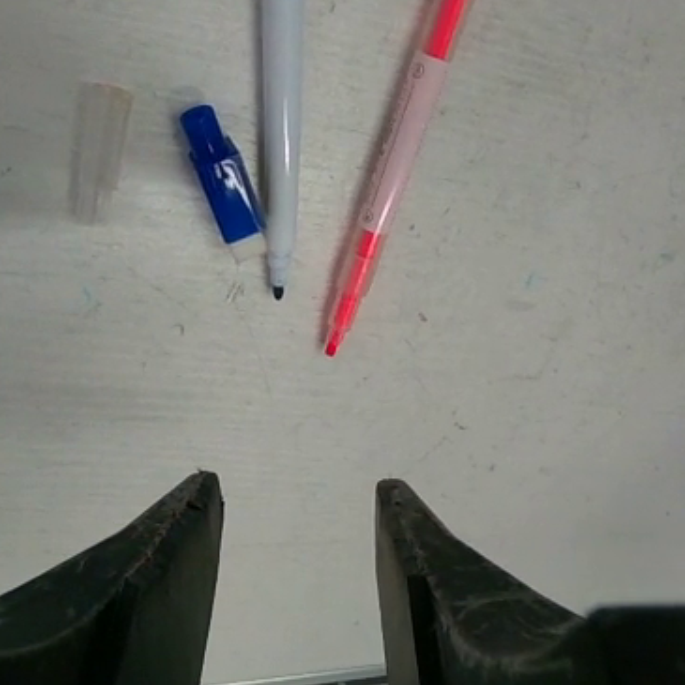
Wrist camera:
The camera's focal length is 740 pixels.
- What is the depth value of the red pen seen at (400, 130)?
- around 19.6 cm
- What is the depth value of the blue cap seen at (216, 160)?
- around 18.1 cm
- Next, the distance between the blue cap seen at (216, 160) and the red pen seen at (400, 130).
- around 5.1 cm
